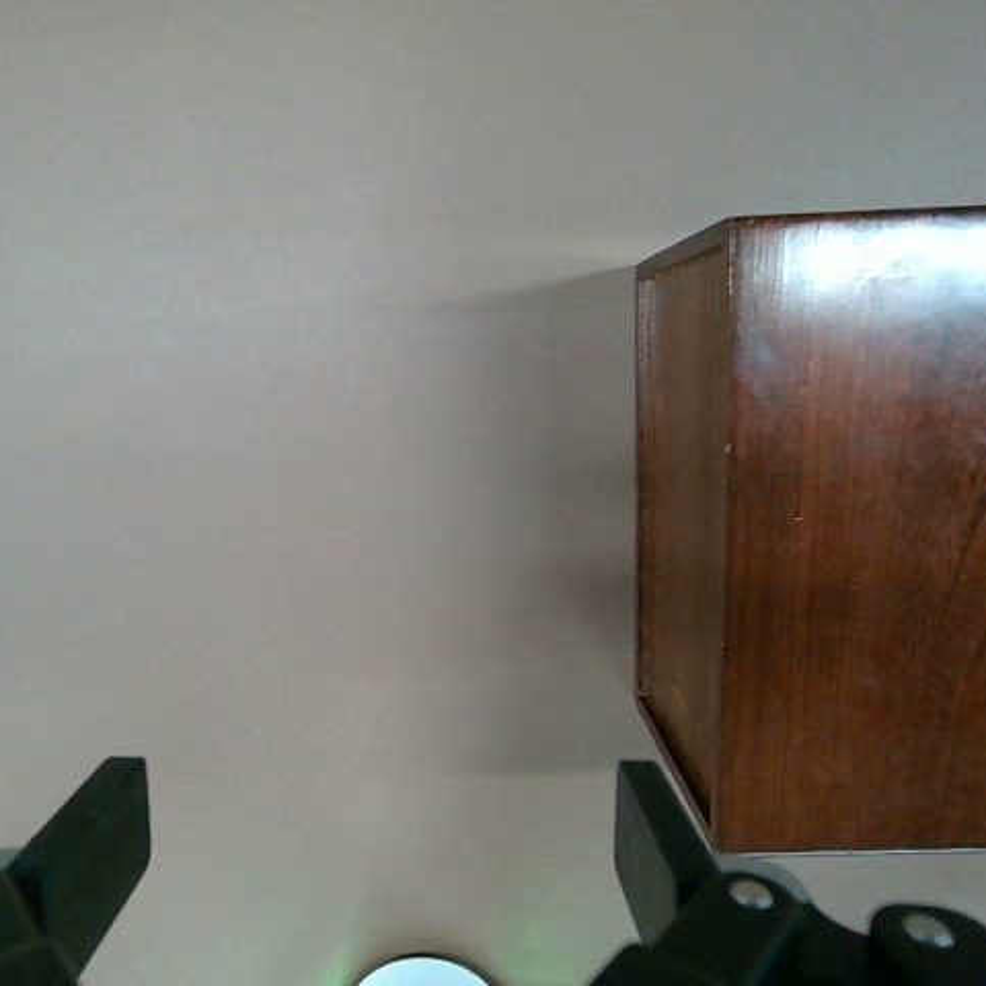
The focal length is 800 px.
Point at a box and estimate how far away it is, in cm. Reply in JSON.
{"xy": [855, 535], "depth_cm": 40.7}
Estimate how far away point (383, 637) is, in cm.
64.9
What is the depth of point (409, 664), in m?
0.652
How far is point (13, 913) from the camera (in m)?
0.111
